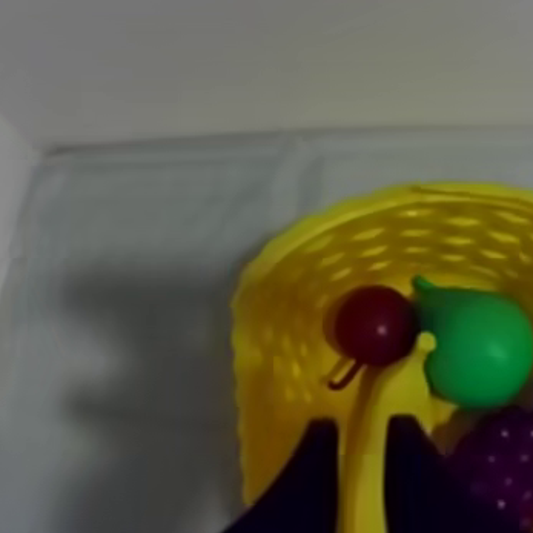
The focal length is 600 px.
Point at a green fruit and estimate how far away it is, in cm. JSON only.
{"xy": [478, 324], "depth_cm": 31.8}
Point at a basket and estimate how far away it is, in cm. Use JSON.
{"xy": [484, 237], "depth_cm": 32.3}
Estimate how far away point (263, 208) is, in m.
0.420
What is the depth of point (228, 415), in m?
0.381
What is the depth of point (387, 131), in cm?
43.1
